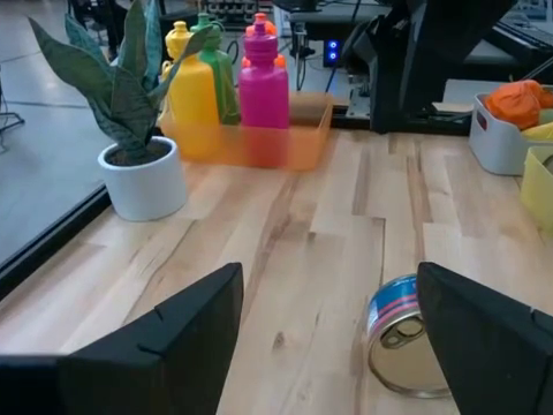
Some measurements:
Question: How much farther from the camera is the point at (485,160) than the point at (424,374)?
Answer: 28.6 centimetres.

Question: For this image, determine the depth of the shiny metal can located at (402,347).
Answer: 24.5 centimetres.

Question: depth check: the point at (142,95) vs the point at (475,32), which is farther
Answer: The point at (142,95).

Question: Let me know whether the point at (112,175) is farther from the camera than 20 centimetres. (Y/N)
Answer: Y.

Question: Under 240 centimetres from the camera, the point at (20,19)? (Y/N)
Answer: N.

